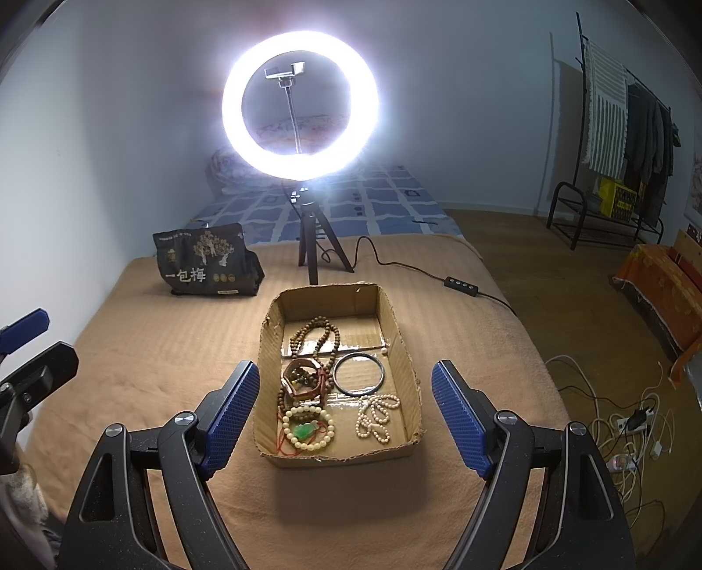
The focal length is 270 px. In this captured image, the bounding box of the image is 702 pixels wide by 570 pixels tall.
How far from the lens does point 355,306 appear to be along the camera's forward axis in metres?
0.443

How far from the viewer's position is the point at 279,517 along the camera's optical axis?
0.209 m

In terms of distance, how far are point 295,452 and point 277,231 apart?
651 millimetres

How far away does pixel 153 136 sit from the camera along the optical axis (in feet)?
2.192

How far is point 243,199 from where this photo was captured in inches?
42.82

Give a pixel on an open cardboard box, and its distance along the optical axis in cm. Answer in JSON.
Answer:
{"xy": [394, 334], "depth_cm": 35.5}

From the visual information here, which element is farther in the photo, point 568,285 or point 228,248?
point 568,285

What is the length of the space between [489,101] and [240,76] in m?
1.698

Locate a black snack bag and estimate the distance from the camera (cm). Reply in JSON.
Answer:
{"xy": [204, 261], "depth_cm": 49.3}

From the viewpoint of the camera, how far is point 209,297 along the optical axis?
52.4cm

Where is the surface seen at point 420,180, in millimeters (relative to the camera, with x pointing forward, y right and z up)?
(1636, 496, 737)

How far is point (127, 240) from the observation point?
0.629 m

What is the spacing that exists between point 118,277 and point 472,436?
0.894 metres

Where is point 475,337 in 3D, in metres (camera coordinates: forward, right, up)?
(0.400, 0.212, -0.075)

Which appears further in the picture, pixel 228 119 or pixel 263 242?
pixel 263 242

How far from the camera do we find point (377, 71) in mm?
1200

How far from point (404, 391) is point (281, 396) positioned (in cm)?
15.8

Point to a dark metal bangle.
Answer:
(359, 375)

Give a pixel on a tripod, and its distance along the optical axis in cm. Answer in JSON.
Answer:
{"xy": [310, 228], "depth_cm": 47.4}

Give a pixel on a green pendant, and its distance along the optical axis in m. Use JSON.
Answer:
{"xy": [307, 432], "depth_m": 0.286}

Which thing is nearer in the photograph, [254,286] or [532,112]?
[254,286]

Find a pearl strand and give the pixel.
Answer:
[377,417]

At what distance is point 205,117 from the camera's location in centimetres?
99.3
